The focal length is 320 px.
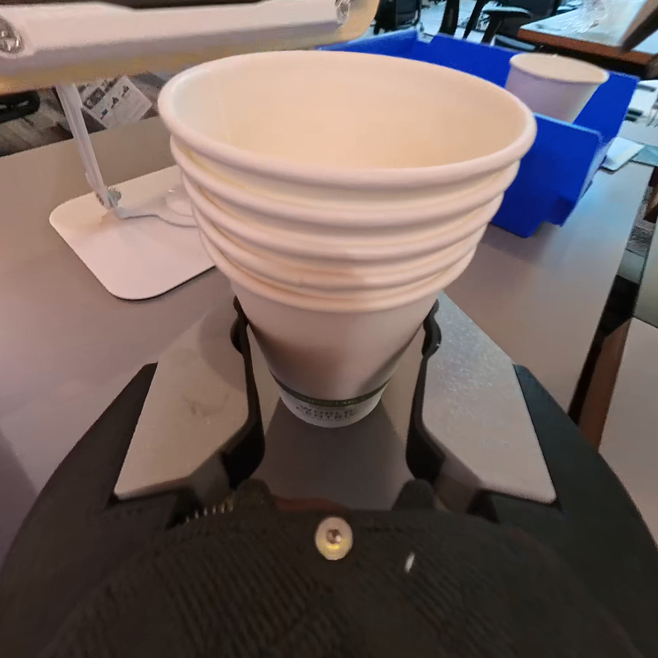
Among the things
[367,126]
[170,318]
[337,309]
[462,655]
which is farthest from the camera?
[170,318]

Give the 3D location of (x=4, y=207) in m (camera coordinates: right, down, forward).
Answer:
(-0.302, -0.114, 0.301)

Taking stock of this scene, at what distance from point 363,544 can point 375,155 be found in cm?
11.9

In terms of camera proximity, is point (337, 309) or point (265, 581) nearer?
point (265, 581)

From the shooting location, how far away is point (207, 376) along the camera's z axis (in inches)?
3.38

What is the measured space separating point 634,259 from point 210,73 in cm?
41.3

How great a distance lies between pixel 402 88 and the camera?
0.104 m

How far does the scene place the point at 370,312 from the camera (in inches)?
3.00

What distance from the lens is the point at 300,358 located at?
105 mm

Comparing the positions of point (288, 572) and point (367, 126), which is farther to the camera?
point (367, 126)

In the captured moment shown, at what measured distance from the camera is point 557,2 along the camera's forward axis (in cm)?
203.3

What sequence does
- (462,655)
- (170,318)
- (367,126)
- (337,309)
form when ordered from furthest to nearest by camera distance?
(170,318) > (367,126) > (337,309) > (462,655)

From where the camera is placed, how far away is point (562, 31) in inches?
48.09

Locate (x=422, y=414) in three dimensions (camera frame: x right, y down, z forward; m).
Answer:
(0.022, 0.020, 0.075)

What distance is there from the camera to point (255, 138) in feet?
0.340

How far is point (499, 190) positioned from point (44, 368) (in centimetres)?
26.0

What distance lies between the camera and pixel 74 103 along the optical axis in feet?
0.585

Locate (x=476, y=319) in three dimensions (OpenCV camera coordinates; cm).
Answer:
(11.6, -0.8, 24.4)

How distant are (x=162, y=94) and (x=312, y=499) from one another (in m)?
0.172

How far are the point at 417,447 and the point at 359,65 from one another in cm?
12.1

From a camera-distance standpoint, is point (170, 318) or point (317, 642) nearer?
point (317, 642)

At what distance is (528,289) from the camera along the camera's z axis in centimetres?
26.6

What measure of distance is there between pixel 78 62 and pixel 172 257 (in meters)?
0.139
